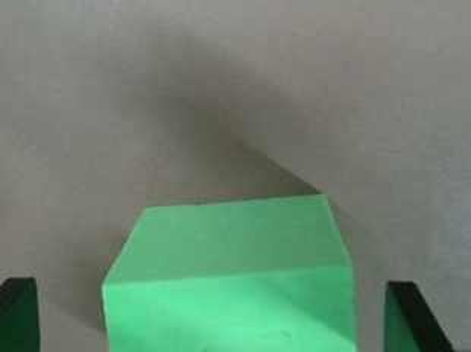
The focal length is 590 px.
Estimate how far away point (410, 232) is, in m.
0.20
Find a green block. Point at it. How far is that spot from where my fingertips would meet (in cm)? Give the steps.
Where the fingertips would meet: at (210, 313), depth ≈ 16.4 cm
Green block: at (228, 296), depth ≈ 14.3 cm
Forward = object depth − fingertip depth = 14.3 − 16.4 = -2.1 cm
Right of the fingertips ≈ 0.6 cm
Down from the fingertips ≈ -1.2 cm
Total distance = √(forward² + right² + down²) = √((-2.1)² + 0.6² + (-1.2)²) = 2.5 cm
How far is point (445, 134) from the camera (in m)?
0.20
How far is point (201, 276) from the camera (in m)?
0.14
